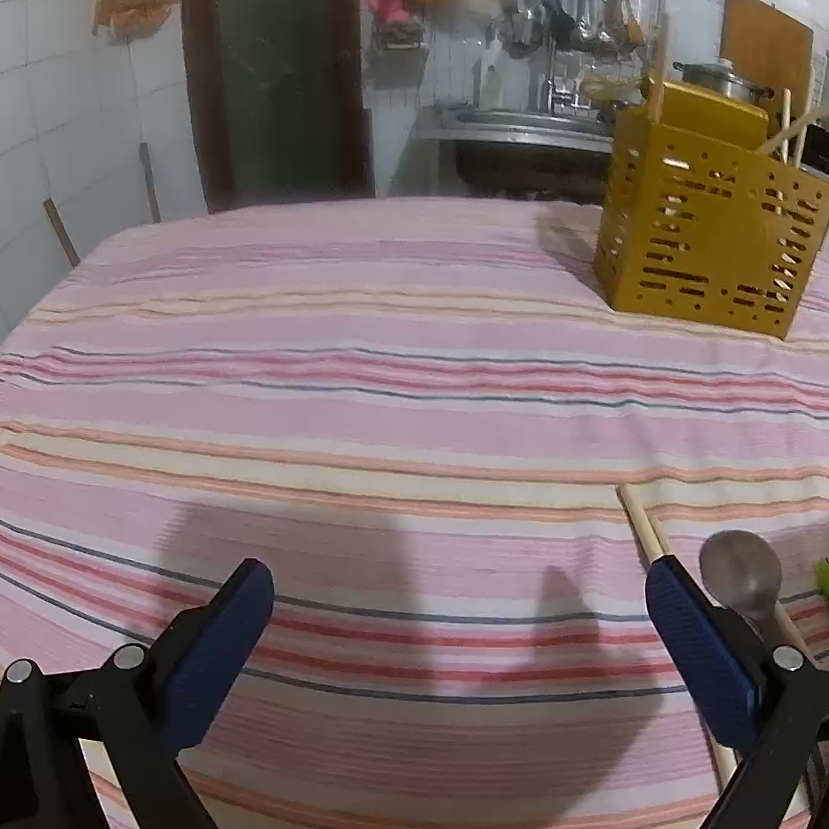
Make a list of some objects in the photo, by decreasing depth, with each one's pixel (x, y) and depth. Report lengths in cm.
1. metal faucet: [550, 96]; 109.5 cm
2. metal sink: [463, 124]; 87.4 cm
3. metal ladle: [740, 569]; 15.0 cm

